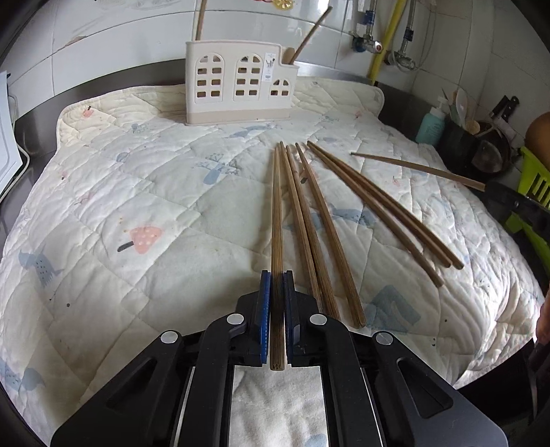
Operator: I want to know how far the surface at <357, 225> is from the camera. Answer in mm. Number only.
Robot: 182
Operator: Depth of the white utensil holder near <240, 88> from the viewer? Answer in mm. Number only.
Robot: 286
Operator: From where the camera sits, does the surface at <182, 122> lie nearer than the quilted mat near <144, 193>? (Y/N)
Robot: N
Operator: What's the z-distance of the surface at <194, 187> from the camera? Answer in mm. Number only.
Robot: 189
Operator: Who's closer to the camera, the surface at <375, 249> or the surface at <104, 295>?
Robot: surface at <104, 295>
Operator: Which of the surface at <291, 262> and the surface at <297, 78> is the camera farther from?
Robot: surface at <297, 78>
